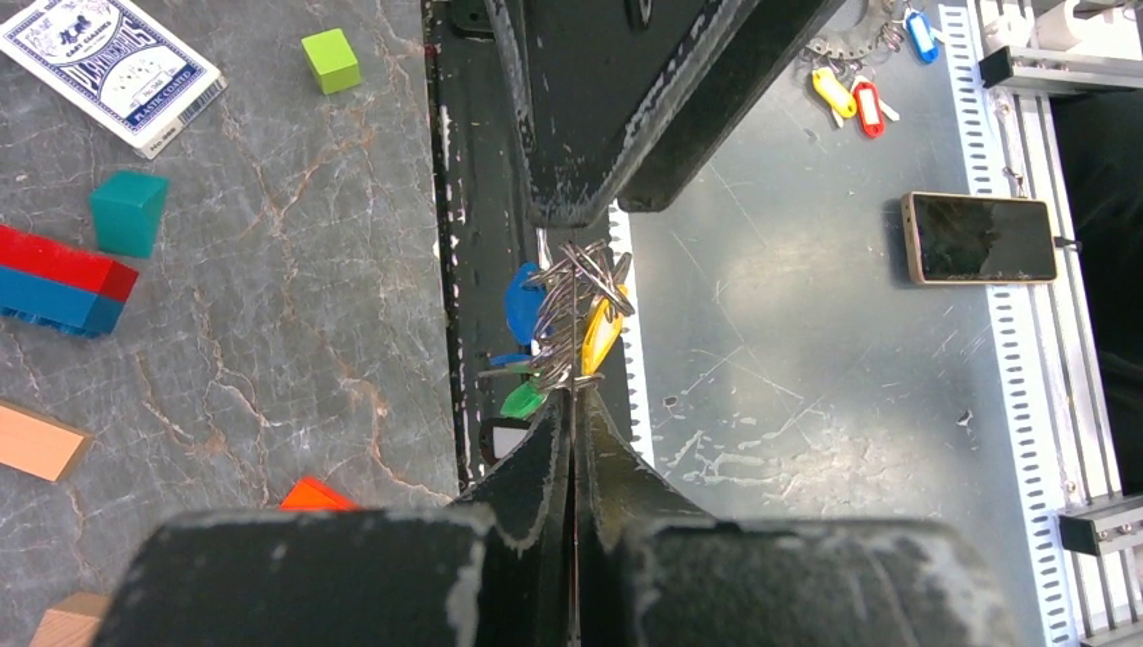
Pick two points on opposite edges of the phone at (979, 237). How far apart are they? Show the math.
Actual size: about 7.7 cm
Endpoints: (979, 197), (979, 283)
Apparent size = 283 - 197 = 86 px
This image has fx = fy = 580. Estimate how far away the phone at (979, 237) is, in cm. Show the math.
Depth = focal length * actual size / apparent size = 580 * 7.7 / 86 = 51.9 cm
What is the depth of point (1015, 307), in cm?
52.1
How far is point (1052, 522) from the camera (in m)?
0.50
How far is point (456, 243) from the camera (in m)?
0.39
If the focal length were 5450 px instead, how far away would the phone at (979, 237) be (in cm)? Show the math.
Depth = focal length * actual size / apparent size = 5450 * 7.7 / 86 = 488.0 cm
